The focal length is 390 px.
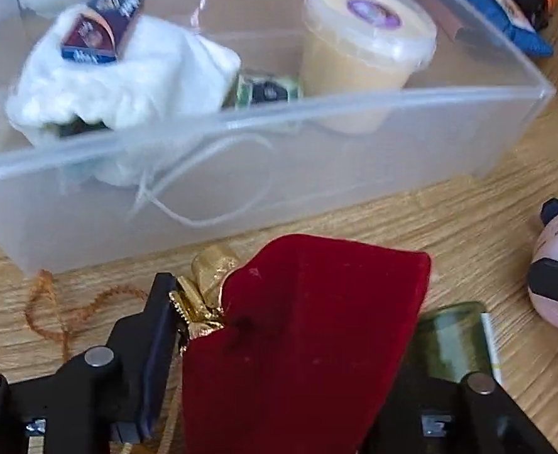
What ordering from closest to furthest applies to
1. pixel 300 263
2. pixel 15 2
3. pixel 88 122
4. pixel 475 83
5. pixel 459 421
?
pixel 459 421 < pixel 300 263 < pixel 88 122 < pixel 15 2 < pixel 475 83

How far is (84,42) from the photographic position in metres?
0.135

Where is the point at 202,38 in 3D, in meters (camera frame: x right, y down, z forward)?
(-0.042, -0.107, 0.197)

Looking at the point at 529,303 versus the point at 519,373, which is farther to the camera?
the point at 529,303

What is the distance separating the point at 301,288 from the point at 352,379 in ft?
0.079

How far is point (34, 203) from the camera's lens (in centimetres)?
9.2

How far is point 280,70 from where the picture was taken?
0.226m

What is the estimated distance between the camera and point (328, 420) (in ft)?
0.238

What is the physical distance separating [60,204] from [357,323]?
0.085 m

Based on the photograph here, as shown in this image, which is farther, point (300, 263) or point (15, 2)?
point (15, 2)

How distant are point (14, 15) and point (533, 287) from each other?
0.980 feet

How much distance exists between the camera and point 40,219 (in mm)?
100

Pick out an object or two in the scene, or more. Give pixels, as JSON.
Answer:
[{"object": "clear plastic bin", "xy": [474, 131]}]

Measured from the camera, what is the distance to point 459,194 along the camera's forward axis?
20.9cm

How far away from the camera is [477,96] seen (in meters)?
0.131

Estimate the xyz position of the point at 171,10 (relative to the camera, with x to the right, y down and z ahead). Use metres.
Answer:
(-0.066, -0.136, 0.209)

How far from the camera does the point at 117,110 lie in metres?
0.128

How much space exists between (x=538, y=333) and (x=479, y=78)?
14.8cm
